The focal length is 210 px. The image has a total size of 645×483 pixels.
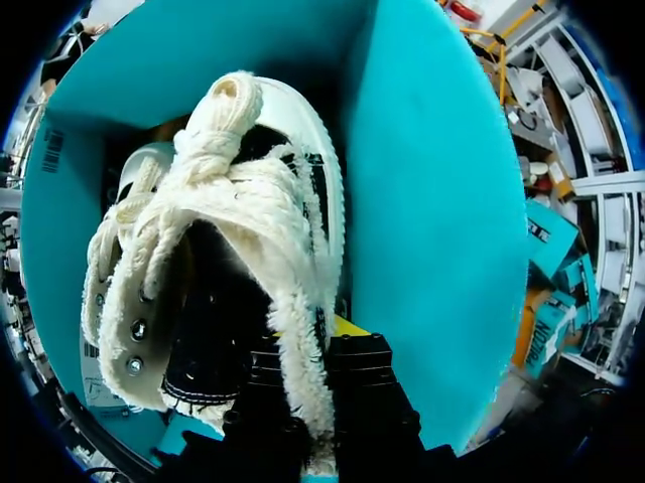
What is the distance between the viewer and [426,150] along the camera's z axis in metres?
0.07

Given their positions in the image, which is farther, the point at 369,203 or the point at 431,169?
the point at 369,203

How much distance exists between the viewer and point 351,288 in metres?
0.15

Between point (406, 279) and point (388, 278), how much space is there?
0.055ft

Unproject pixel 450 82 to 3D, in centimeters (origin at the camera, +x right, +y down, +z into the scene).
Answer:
(4.0, -5.0, 4.5)

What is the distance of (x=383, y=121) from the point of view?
0.09 metres

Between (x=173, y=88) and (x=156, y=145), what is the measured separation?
2.15 inches

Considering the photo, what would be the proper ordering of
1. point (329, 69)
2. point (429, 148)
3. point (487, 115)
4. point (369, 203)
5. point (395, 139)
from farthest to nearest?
point (329, 69) → point (369, 203) → point (395, 139) → point (429, 148) → point (487, 115)

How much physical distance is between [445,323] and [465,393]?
0.097 feet

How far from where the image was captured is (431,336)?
71 mm

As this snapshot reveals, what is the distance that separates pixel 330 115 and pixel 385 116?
0.10 m

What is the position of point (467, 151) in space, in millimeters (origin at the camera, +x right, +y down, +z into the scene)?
(42, -26, 48)

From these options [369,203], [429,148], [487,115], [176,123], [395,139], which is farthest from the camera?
[176,123]

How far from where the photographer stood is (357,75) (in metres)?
0.11

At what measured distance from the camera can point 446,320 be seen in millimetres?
63

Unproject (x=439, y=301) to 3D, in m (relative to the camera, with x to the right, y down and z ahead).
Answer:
(0.042, 0.023, 0.067)

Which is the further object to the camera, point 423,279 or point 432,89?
point 423,279

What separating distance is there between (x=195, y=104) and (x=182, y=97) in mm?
19

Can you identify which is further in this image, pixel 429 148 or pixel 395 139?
pixel 395 139

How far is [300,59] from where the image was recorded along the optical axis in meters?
0.12

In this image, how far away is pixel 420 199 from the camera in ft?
0.24

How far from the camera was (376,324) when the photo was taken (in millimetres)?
119

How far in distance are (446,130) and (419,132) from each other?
0.01m
